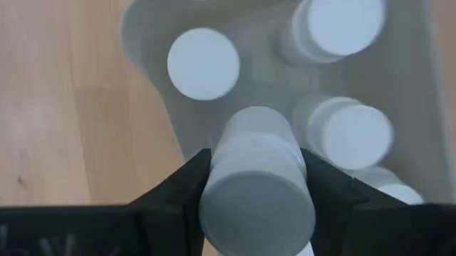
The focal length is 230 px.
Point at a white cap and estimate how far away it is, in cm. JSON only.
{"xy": [203, 57], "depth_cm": 11.9}
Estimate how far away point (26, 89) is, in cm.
20.4
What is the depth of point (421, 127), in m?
0.192
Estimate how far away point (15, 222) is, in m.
0.036
